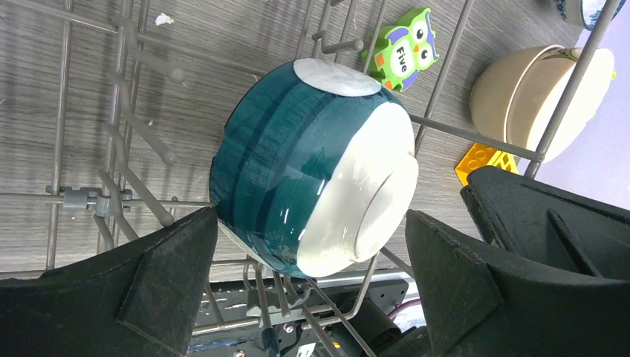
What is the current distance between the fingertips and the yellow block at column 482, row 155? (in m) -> 0.325
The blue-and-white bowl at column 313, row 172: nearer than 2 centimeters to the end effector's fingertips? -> no
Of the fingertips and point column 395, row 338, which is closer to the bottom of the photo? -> point column 395, row 338
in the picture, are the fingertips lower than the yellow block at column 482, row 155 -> yes
